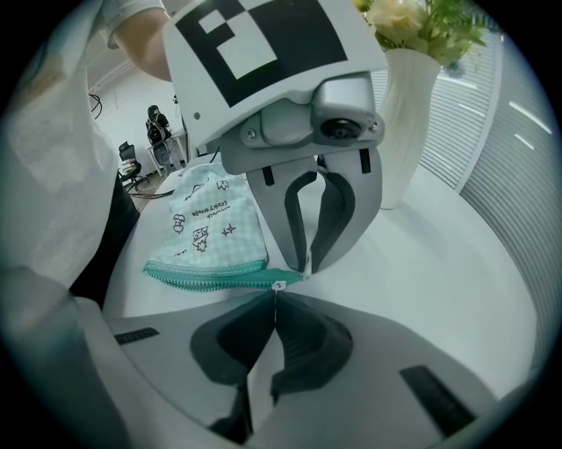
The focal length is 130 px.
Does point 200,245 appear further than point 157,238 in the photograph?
No

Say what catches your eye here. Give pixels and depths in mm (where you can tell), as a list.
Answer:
- pouch [215, 229]: 131 mm
- white vase [413, 124]

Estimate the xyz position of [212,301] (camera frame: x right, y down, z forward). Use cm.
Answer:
(-6.6, 7.5, 11.1)

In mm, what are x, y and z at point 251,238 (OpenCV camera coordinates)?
(-31, 14, 140)

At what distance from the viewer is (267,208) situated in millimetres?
112

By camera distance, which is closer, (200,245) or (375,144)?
(375,144)

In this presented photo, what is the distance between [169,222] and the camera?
143 millimetres

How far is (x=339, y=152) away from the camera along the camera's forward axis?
85 millimetres

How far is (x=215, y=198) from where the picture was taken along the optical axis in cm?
15.0

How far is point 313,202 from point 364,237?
0.308 feet

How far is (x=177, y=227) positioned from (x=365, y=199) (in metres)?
0.203

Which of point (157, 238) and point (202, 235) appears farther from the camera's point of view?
point (157, 238)

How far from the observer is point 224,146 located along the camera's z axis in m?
0.094

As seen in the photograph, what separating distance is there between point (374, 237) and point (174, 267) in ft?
0.779

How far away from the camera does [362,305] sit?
0.337 ft

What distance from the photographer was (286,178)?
0.100 meters

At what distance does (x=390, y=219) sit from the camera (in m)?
0.177

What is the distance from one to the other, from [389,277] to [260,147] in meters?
0.179
